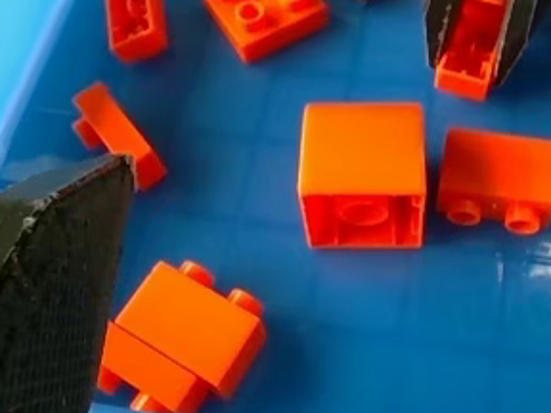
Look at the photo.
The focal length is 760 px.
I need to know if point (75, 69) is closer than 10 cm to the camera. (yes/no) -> No.
